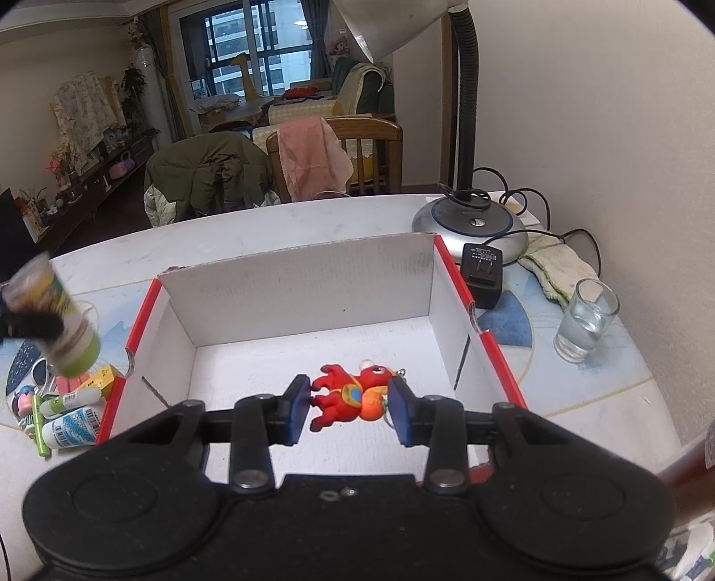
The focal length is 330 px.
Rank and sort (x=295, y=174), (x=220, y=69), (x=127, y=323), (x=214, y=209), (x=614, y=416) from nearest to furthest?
(x=614, y=416), (x=127, y=323), (x=295, y=174), (x=214, y=209), (x=220, y=69)

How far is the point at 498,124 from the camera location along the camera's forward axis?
2.236 ft

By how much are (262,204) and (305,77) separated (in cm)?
392.3

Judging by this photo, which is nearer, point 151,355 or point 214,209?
point 151,355

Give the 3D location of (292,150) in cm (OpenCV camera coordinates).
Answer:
(-19.5, -51.1, 100.7)

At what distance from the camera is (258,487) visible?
0.05m

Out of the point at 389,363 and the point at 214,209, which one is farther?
the point at 214,209

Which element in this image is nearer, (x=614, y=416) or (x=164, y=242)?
(x=614, y=416)

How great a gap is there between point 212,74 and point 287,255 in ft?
16.74

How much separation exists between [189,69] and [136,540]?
17.922 ft

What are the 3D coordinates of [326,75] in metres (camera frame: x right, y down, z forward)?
(-0.350, -3.201, 3.848)

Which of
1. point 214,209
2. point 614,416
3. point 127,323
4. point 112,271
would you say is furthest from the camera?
point 214,209

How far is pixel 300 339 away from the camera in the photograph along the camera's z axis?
36.0 cm

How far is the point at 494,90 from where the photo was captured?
2.101 feet

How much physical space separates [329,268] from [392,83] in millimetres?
1866

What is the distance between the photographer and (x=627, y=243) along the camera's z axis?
1.181ft

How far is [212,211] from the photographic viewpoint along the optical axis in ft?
4.23

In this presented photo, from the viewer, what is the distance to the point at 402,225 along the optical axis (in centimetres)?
51.8

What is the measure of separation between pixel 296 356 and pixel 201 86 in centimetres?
518.9

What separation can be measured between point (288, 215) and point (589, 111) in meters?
0.56

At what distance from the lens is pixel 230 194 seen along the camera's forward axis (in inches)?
47.14

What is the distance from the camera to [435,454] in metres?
0.07

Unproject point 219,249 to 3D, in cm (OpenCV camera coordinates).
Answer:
(-21.8, -9.2, 51.4)
